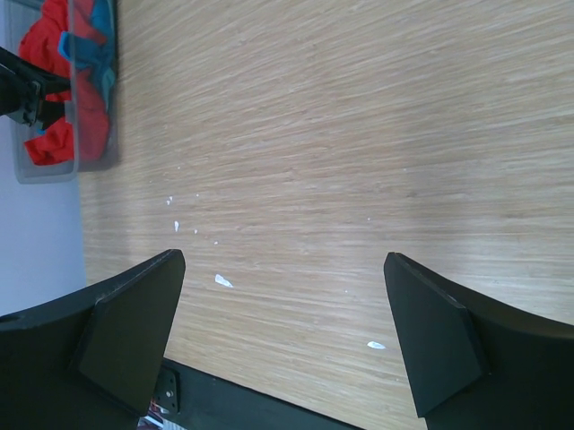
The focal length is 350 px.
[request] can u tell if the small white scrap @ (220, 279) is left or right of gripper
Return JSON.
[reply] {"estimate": "left"}
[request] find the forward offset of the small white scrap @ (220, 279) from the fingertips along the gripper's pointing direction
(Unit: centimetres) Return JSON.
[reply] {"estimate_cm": 16}
